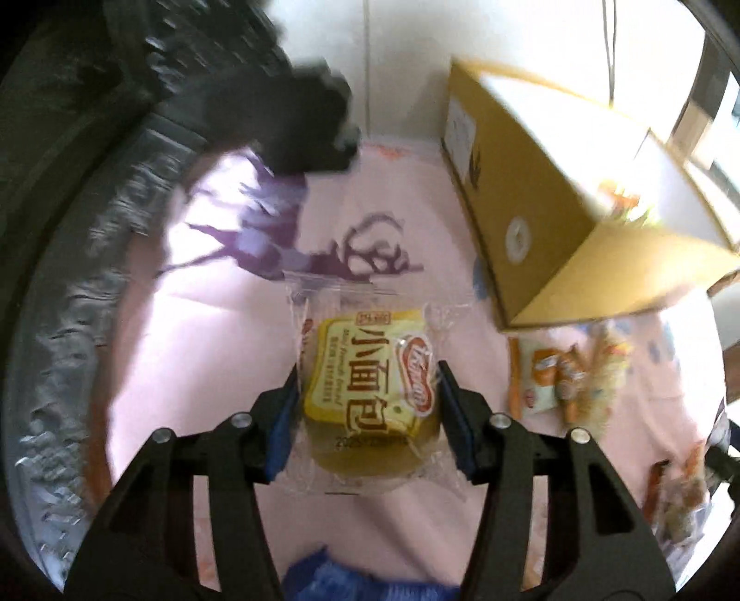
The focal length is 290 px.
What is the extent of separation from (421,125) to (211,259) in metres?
0.267

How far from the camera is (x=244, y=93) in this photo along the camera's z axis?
0.189 metres

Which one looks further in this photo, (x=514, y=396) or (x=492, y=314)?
(x=492, y=314)

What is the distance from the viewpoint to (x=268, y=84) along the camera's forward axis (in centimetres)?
18.6

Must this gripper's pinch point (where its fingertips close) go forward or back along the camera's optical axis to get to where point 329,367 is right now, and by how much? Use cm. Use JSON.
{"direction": "back", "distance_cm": 3.3}

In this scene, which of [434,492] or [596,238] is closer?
[596,238]

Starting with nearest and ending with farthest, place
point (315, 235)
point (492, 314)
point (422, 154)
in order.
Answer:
1. point (492, 314)
2. point (315, 235)
3. point (422, 154)

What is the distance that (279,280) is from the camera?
20.7 centimetres

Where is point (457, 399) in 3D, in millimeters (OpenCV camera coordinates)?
(30, 34, 88)

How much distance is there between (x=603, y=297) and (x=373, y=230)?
189 millimetres

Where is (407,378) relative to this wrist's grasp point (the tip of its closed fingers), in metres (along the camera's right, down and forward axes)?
(0.013, -0.007, -0.037)

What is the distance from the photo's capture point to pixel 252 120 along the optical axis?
21.6 cm

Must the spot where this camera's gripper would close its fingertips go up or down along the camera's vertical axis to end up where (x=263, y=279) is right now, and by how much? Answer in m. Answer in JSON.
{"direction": "up", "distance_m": 0.048}

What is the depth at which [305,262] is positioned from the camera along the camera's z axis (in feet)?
0.703

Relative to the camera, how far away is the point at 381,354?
0.098m

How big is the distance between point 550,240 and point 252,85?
25.9 cm

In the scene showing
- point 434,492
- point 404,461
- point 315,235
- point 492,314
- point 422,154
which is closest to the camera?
point 404,461

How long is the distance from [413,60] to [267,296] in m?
0.272

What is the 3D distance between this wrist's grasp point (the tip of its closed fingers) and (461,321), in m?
0.089

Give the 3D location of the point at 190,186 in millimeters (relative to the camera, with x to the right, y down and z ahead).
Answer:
(-203, -126, 261)

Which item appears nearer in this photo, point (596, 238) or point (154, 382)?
point (596, 238)

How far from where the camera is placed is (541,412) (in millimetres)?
155

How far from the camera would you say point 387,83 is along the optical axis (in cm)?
24.5

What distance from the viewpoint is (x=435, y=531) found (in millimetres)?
122

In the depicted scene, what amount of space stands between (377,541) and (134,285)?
285 millimetres

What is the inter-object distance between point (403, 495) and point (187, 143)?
341mm

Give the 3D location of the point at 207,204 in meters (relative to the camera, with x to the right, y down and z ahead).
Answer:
(-0.165, -0.094, 0.247)
